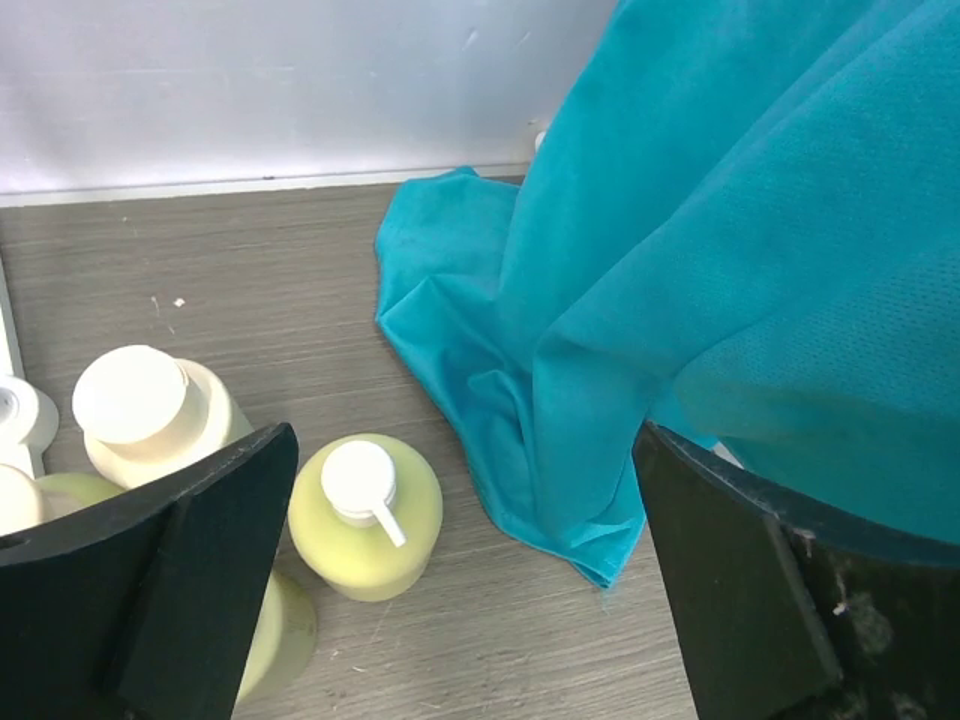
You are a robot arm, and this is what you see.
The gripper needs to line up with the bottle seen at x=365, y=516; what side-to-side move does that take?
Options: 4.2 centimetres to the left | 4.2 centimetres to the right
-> 4.2 centimetres to the left
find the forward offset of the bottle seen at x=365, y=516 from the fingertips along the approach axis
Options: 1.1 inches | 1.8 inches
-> 1.1 inches
